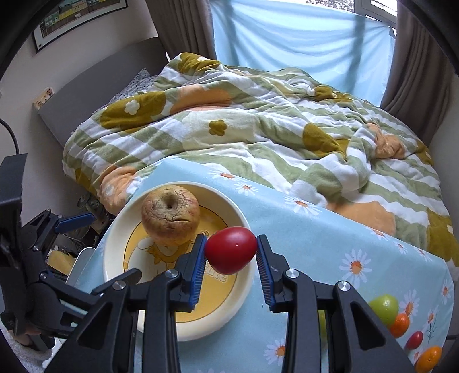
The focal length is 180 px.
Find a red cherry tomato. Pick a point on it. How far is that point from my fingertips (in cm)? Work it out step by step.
Where the fingertips would meet: at (231, 244), depth ≈ 12.9 cm
Red cherry tomato: at (233, 246), depth ≈ 10.4 cm
Forward = object depth - fingertip depth = 10.4 - 12.9 = -2.5 cm
Right of the fingertips ≈ 0.1 cm
Down from the fingertips ≈ -0.6 cm
Total distance = √(forward² + right² + down²) = √((-2.5)² + 0.1² + (-0.6)²) = 2.6 cm
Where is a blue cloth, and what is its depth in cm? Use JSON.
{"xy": [319, 242], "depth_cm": 20.3}
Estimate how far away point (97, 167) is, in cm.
59.4
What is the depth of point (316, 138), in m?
0.503
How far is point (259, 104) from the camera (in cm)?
66.6
